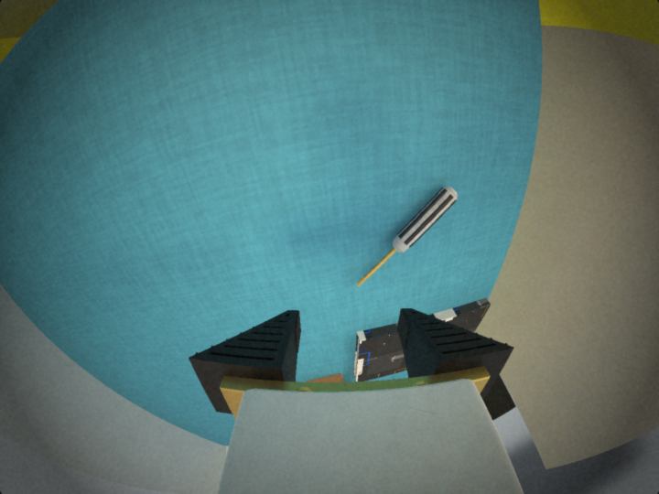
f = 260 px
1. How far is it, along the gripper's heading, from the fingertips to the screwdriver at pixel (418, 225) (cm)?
10.3 cm
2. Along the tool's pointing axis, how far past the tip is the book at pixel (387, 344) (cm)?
14.9 cm
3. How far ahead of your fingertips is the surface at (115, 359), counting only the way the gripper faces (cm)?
9.7 cm
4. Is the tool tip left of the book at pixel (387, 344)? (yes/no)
Yes
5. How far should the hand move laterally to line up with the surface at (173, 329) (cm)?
Left: 19.1 cm
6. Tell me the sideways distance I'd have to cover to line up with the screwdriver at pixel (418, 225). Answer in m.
Right: 0.065 m
